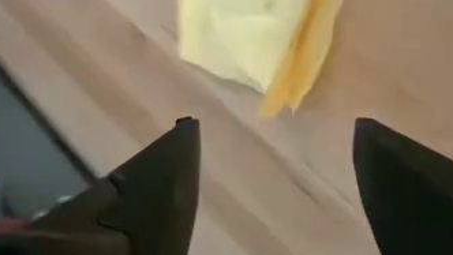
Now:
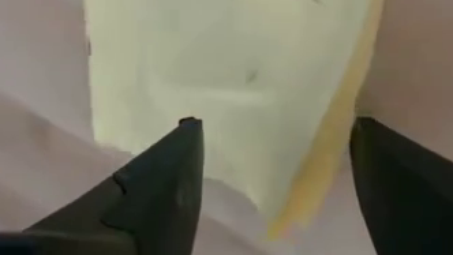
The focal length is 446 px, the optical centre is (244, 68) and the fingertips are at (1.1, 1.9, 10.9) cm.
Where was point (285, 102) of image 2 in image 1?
[286, 22]
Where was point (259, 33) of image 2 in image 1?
out of view
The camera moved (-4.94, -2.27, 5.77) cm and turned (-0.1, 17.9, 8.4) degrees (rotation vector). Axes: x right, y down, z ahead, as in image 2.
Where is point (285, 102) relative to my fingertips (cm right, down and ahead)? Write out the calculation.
Match in image 1: (286, 22)
Lens distortion: small
With the camera's turn undone = (286, 22) rotated by (0.1, -17.9, -8.4) degrees = (138, 25)
Disparity in x = 138 - 285 = -147 px
Pixels from centre = 138 - 244 = -106 px
Depth = (focal length × move right - pixels from centre × move ahead) / disparity = (446 × (-4.94) - (-106) × 5.77) / (-147) = (-2203.24 - (-611.62)) / (-147) = -1591.62 / (-147) = 10.8 cm
Right of the camera = (x - centre x) × depth / focal length = (285 - 244) × 10.8 / 446 = 1.0 cm
Down from the camera = (y - centre y) × depth / focal length = (102 - 68) × 10.8 / 446 = 0.8 cm
Offset = (right, down, depth) - fingertips = (1.0, 0.8, 10.8) - (1.1, 1.9, 10.9) = (-0.1, -1.1, -0.1) cm
Is that point where the fingertips would close? yes
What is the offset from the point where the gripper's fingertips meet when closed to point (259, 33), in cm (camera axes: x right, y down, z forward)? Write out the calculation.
Match in image 1: out of view, so can't triangulate
Estimated depth ≈ 9.9 cm
Right of the camera = (x - centre x) × depth / focal length = (259 - 244) × 9.9 / 446 = 0.3 cm
Down from the camera = (y - centre y) × depth / focal length = (33 - 68) × 9.9 / 446 = -0.8 cm
Offset = (right, down, depth) - fingertips = (0.3, -0.8, 9.9) - (1.1, 1.9, 10.9) = (-0.8, -2.7, -1.0) cm
Is that point where the fingertips would close? no
